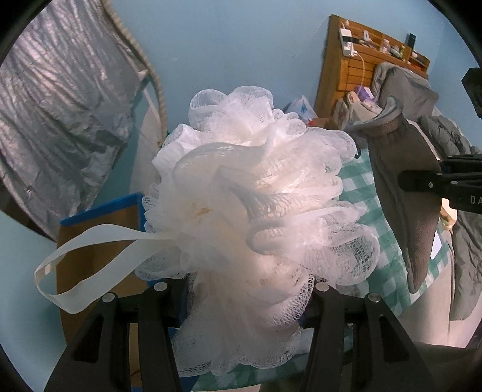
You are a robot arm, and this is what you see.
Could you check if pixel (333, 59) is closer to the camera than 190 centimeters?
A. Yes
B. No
A

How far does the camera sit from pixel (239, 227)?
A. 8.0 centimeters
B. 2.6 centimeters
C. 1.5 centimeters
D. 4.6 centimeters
A

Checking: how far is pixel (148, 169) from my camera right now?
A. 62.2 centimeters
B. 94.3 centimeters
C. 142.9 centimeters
B

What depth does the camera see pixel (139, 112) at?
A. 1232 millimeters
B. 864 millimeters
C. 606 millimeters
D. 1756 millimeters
B

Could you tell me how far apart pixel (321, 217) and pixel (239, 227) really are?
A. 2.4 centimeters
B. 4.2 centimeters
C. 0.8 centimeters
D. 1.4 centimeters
B

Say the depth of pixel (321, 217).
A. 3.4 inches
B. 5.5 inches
A

